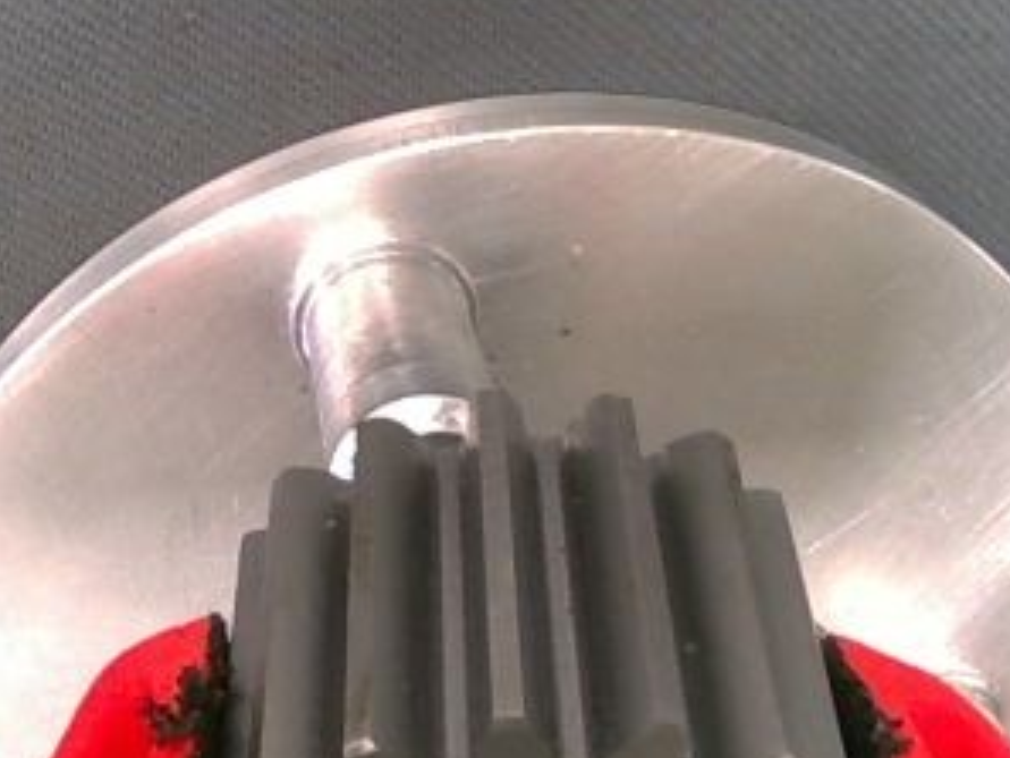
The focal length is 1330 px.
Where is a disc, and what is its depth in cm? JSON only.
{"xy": [688, 260], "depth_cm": 12.2}
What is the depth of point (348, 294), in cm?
11.6
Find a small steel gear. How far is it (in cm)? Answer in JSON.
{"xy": [535, 735], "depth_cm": 7.4}
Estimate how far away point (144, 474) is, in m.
0.128
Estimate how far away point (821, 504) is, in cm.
14.1
